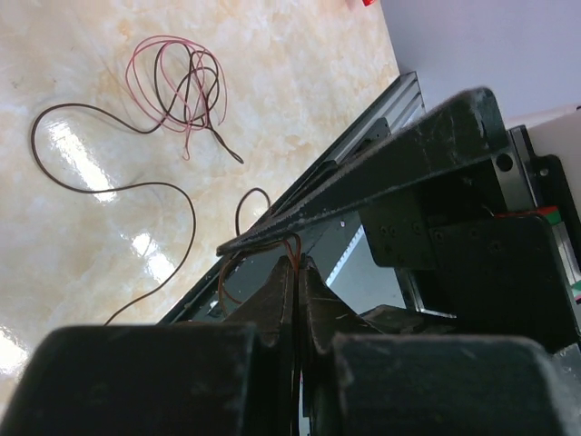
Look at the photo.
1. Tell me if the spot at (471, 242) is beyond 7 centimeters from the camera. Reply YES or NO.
YES
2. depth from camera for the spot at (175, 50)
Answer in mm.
314 millimeters
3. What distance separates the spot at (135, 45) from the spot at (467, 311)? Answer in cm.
30.4 centimeters
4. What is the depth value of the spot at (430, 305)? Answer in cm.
18.1 centimeters
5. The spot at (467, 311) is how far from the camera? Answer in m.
0.141 meters
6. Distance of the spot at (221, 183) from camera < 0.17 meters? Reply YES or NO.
NO
